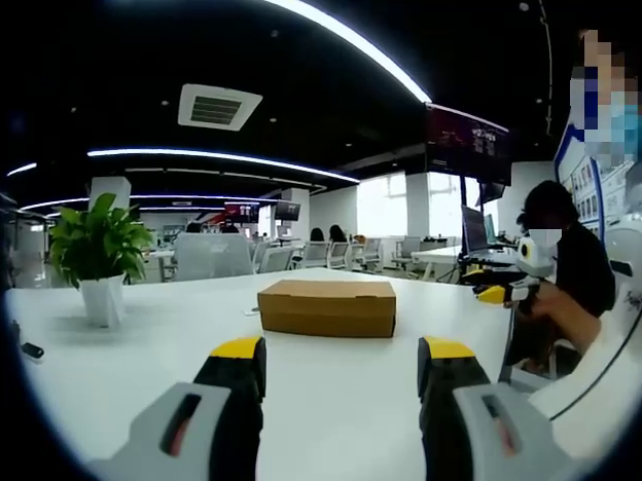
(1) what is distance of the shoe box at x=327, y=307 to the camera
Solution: Looking through the camera, the shoe box at x=327, y=307 is about 43.1 cm away.
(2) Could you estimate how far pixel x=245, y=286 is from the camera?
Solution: Pixel x=245, y=286 is at a depth of 91.6 cm.
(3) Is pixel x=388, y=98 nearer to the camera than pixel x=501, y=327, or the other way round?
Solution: Of pixel x=388, y=98 and pixel x=501, y=327, the one nearer the lens is pixel x=501, y=327.
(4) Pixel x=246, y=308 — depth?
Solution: From where the picture was taken, pixel x=246, y=308 is about 61.3 cm away.
